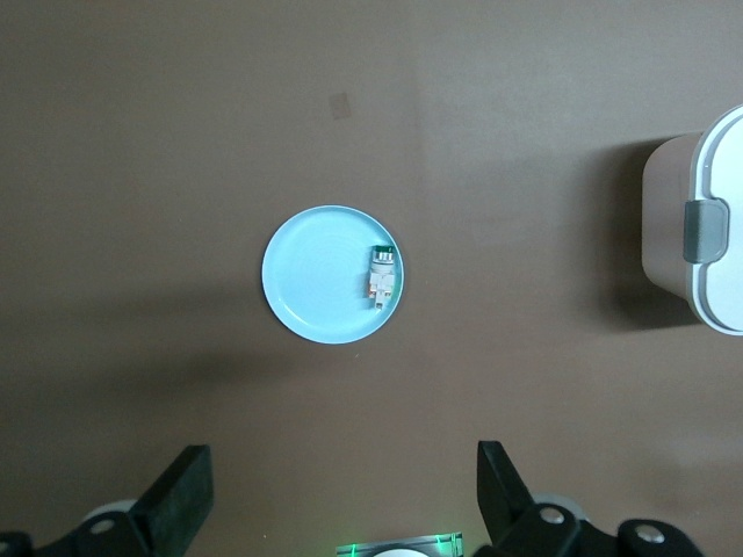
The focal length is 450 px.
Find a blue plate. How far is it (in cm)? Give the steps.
Pixel: (308, 291)
Opposite edges: (261, 275), (403, 275)
Apparent size = 403 - 261 = 142 px
Actual size ≈ 18.5 cm
Depth = focal length * actual size / apparent size = 450 * 18.5 / 142 = 58.6 cm
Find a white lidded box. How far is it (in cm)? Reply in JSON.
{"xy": [720, 174], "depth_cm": 44.1}
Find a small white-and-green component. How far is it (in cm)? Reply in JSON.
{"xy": [382, 277], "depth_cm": 56.9}
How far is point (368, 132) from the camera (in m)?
0.563
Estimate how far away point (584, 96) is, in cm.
56.0
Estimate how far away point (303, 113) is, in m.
0.557
